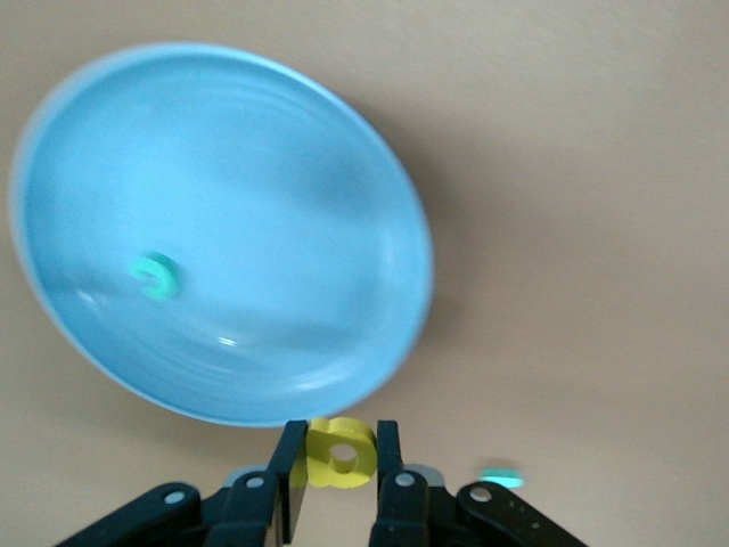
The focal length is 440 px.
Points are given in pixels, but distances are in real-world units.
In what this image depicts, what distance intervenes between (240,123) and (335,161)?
4.6cm

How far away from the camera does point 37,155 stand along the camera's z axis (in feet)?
0.642

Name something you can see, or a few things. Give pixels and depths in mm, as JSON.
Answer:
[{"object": "blue plate", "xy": [262, 171], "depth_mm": 211}]

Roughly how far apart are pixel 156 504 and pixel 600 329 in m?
0.233

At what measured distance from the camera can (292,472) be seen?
13.2cm

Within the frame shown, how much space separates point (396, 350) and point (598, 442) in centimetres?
16.5

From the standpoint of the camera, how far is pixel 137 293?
0.243m

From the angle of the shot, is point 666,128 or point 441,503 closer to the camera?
point 441,503

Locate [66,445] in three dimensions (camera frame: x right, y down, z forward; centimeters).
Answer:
(-21.5, 11.9, 31.2)

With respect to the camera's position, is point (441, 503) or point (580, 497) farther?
point (580, 497)

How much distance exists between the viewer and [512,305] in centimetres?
24.4

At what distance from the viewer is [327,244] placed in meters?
0.226

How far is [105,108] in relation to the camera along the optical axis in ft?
0.635

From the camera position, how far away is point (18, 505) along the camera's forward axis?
34.7 cm

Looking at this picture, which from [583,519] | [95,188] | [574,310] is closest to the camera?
[95,188]

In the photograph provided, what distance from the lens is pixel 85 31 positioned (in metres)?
0.191

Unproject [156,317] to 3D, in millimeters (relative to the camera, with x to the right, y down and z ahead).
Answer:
(-120, 22, 249)

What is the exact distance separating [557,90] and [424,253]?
9.2 cm
